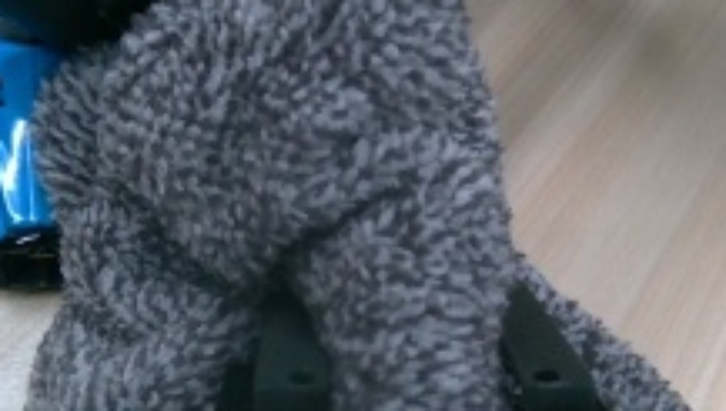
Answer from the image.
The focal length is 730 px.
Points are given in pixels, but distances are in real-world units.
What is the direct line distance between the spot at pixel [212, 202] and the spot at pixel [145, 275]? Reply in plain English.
About 1.6 centimetres apart.
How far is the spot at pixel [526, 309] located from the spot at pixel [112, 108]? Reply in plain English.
That's roughly 5.2 centimetres.
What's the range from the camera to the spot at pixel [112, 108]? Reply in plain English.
Approximately 8.2 centimetres.
